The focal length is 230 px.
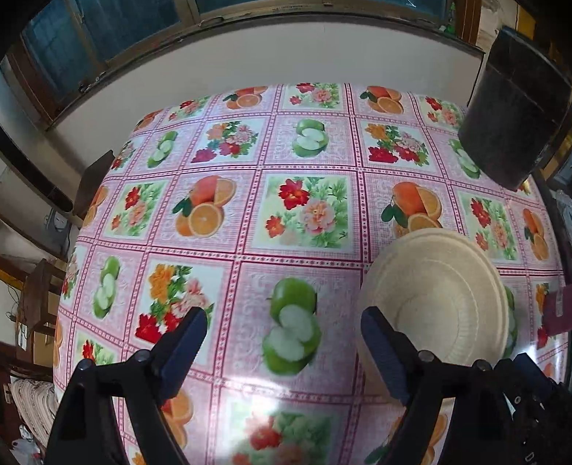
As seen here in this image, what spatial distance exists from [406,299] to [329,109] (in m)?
0.321

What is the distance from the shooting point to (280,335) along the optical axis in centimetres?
18.3

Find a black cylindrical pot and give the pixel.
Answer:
(517, 112)

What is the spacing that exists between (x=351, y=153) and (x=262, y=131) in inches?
5.54

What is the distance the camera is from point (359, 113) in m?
0.329

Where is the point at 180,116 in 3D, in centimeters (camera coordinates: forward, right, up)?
(38.8, -21.9, 24.5)

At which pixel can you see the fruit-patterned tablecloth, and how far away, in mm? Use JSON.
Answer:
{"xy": [279, 200], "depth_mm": 255}

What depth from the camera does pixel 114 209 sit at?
0.930 feet

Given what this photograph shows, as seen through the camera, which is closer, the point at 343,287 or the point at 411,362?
the point at 411,362

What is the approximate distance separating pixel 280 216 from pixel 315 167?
8.3cm

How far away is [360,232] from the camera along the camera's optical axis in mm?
224

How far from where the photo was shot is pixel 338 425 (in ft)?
0.448

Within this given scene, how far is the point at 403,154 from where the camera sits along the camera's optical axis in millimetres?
273

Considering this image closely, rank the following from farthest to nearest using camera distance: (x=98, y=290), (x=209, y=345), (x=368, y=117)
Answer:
(x=368, y=117) > (x=98, y=290) > (x=209, y=345)

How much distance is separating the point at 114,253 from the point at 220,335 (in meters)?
0.196

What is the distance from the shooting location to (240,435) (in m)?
0.138

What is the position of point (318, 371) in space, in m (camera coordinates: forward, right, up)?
(0.164, 0.029, -0.117)

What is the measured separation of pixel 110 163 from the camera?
0.910m

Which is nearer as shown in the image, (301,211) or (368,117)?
(301,211)
